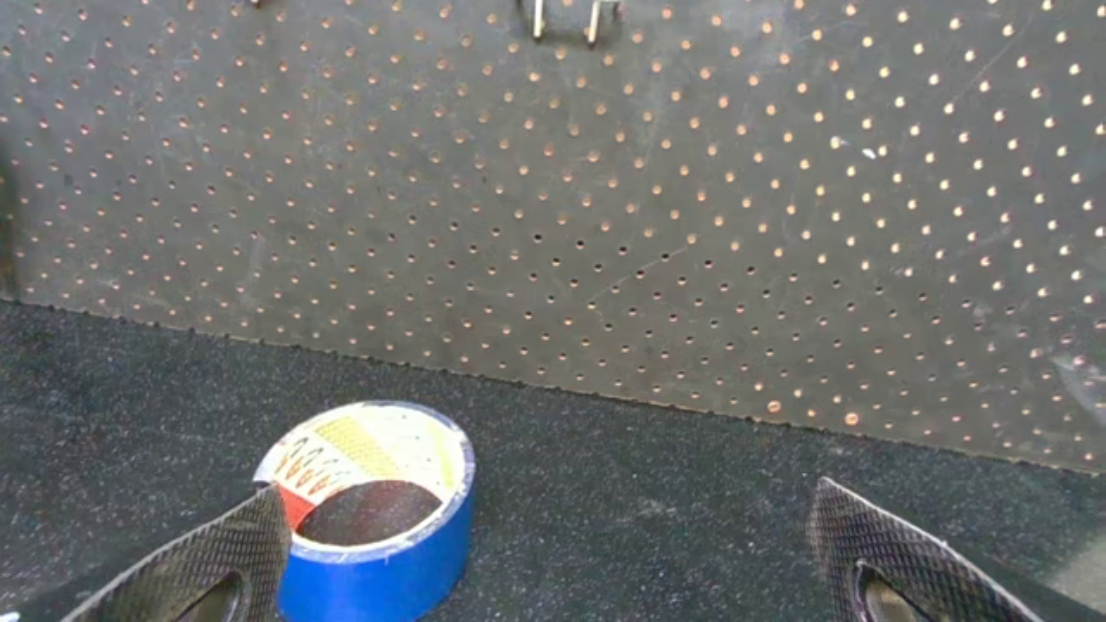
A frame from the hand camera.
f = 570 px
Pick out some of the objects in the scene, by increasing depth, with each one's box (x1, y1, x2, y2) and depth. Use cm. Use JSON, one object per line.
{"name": "blue tape roll", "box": [280, 403, 475, 622], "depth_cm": 22.1}
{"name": "black metal pegboard", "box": [0, 0, 1106, 470], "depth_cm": 31.5}

